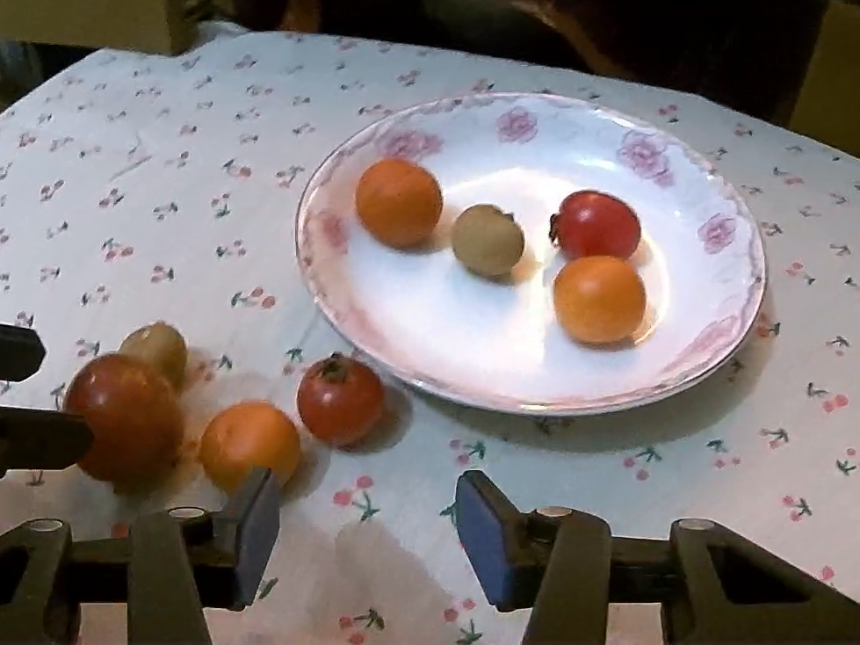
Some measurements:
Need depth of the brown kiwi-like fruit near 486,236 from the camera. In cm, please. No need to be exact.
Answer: About 24 centimeters.
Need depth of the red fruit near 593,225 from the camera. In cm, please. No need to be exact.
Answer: About 24 centimeters.
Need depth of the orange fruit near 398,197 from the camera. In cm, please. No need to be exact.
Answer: About 25 centimeters.
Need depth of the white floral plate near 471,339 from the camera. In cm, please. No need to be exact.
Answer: About 23 centimeters.
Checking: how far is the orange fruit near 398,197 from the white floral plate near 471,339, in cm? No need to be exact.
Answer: About 6 centimeters.
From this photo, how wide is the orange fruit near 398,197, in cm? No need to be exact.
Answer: About 4 centimeters.
